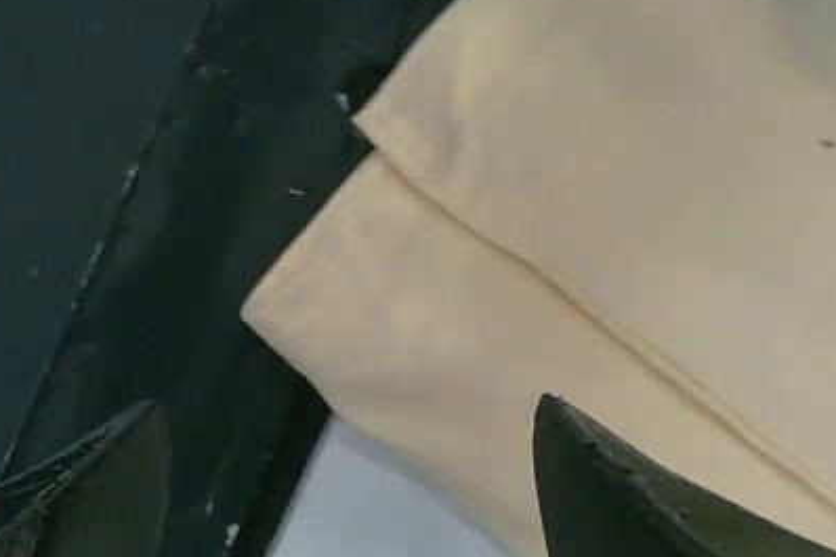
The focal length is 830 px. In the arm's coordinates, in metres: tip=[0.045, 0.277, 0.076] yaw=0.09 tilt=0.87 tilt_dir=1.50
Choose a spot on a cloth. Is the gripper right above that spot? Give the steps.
Cloth: at (732, 120)
Where the gripper would land: (307, 382)
Error right in the picture ≈ 0.121 m
Error up in the picture ≈ 0.073 m
Picture right, in the arm's axes = (cos(yaw), sin(yaw)) = (cos(0.09), sin(0.09)) = (0.996, 0.090)
Picture up, in the arm's axes = (-sin(yaw), cos(yaw)) = (-0.090, 0.996)
Move = error right × picture right + error up × picture up = 0.121 × (0.996, 0.090) + 0.073 × (-0.090, 0.996) = (0.114, 0.084) m
New position = tip + move = (0.045, 0.277) + (0.114, 0.084) = (0.159, 0.361) m
Length of the move = √(0.114² + 0.084²) = 0.142 m
Lined up (within 0.02 m)? 0.142 ≥ 0.02, so no
